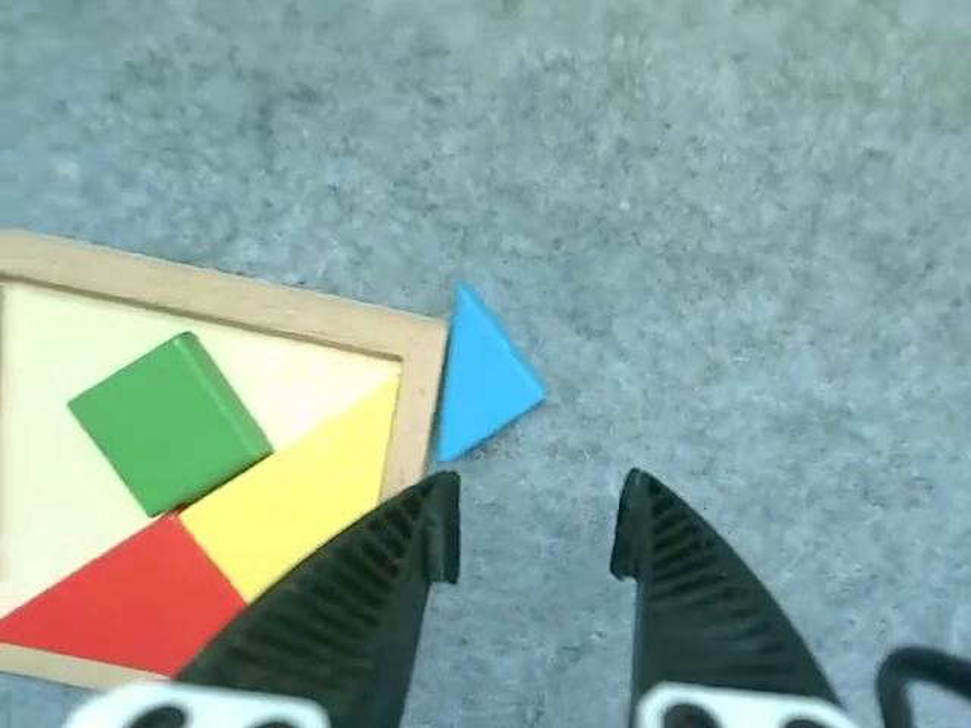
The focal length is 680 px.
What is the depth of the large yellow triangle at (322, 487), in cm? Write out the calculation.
True size: about 5.3 cm
Edges: (212, 558), (385, 448)
Size in pixels = sqrt((385 - 212)^2 + (558 - 448)^2) = 205 px
Distance = focal length * true size / size in pixels = 680 * 5.3 / 205 = 17.6 cm
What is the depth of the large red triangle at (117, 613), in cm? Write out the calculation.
True size: about 3.4 cm
Edges: (86, 564), (155, 672)
Size in pixels = sqrt((155 - 86)^2 + (672 - 564)^2) = 128 px
Distance = focal length * true size / size in pixels = 680 * 3.4 / 128 = 18.1 cm
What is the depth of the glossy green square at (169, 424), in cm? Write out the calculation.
True size: about 3.5 cm
Edges: (129, 364), (212, 488)
Size in pixels = sqrt((212 - 129)^2 + (488 - 364)^2) = 149 px
Distance = focal length * true size / size in pixels = 680 * 3.5 / 149 = 16.0 cm
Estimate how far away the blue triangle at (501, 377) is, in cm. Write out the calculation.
True size: about 2.3 cm
Edges: (445, 371), (540, 382)
Size in pixels = sqrt((540 - 445)^2 + (382 - 371)^2) = 96 px
Distance = focal length * true size / size in pixels = 680 * 2.3 / 96 = 16.3 cm
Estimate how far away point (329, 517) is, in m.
0.170
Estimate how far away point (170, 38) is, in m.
0.155
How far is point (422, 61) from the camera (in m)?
0.155
